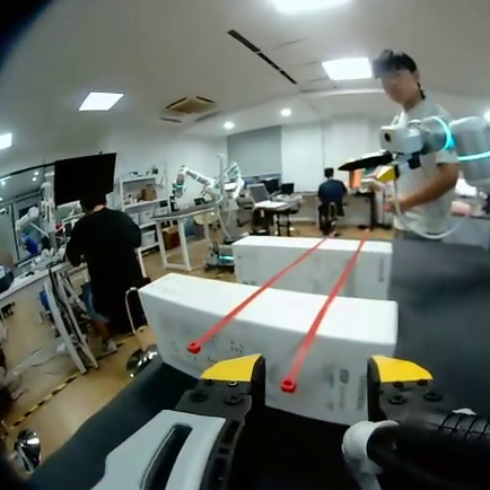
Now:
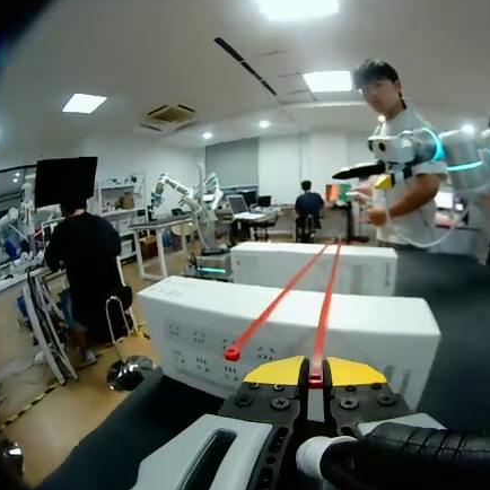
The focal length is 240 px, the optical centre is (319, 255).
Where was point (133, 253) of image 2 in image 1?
[156, 243]
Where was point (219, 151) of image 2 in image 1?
[242, 140]
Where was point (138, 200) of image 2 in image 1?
[160, 191]
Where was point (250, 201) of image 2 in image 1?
[272, 189]
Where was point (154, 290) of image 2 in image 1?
[152, 287]
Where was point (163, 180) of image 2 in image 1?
[183, 171]
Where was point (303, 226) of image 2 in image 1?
[325, 213]
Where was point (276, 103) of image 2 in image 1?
[296, 91]
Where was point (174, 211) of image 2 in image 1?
[197, 201]
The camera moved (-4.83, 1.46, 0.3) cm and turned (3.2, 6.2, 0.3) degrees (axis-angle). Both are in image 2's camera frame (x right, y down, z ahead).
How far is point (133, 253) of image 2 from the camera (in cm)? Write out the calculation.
In image 1: (156, 243)
Lens distortion: too large to triangulate
Depth by eye ≈ 363.2 cm
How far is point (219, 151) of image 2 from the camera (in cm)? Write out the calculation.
In image 1: (242, 140)
Lens distortion: too large to triangulate
Depth by eye ≈ 554.8 cm
